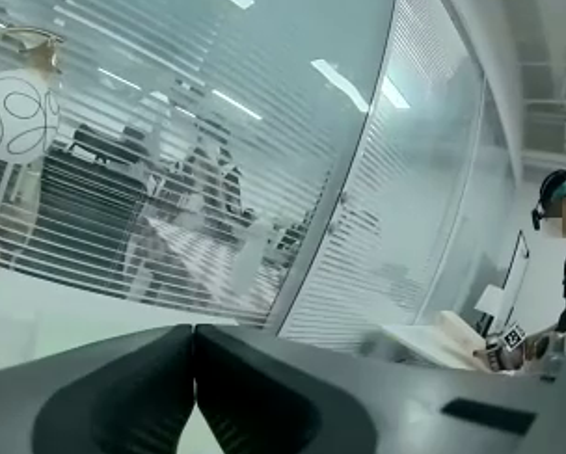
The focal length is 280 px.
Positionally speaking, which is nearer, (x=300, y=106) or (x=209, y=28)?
(x=209, y=28)

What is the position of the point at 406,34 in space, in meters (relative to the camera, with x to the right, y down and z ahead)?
(0.476, -0.645, 0.874)

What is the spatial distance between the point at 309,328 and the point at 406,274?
23.70 inches

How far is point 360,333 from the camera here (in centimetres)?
117.2

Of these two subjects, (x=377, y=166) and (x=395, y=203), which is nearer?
(x=377, y=166)

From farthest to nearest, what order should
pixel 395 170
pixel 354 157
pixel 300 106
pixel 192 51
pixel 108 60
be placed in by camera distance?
pixel 395 170
pixel 354 157
pixel 300 106
pixel 192 51
pixel 108 60

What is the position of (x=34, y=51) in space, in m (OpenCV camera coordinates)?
(-0.291, -0.217, 0.211)

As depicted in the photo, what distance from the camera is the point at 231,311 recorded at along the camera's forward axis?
2.348 feet

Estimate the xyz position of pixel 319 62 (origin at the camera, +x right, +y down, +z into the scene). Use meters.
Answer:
(0.112, -0.411, 0.664)

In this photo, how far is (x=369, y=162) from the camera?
870mm

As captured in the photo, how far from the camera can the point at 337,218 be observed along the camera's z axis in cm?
83.6

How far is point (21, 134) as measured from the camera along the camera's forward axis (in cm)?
21.2

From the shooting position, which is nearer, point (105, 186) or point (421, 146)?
point (105, 186)

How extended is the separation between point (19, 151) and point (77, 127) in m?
0.166

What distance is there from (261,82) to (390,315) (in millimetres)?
1151

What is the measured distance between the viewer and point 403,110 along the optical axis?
3.079 feet

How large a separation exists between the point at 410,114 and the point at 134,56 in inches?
36.59

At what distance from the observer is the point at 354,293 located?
3.372 ft

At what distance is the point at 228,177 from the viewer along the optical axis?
1.942ft

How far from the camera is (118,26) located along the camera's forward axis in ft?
1.161

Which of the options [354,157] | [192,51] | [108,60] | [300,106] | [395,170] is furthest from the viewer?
[395,170]

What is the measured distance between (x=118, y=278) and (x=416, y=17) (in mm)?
1288

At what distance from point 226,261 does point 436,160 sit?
3.418ft
